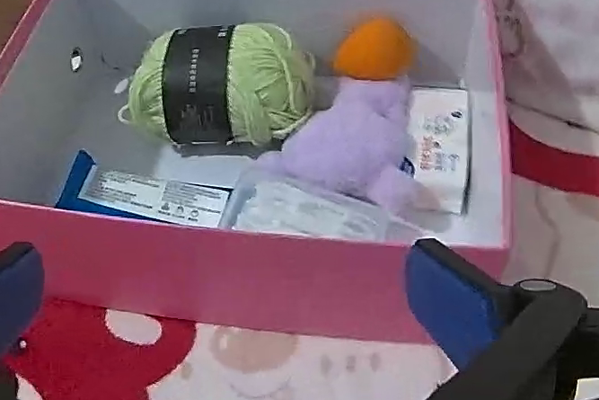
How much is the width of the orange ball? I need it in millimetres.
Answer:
51mm
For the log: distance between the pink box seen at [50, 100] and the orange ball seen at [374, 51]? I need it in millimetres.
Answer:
219mm
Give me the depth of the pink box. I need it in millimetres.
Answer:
448mm
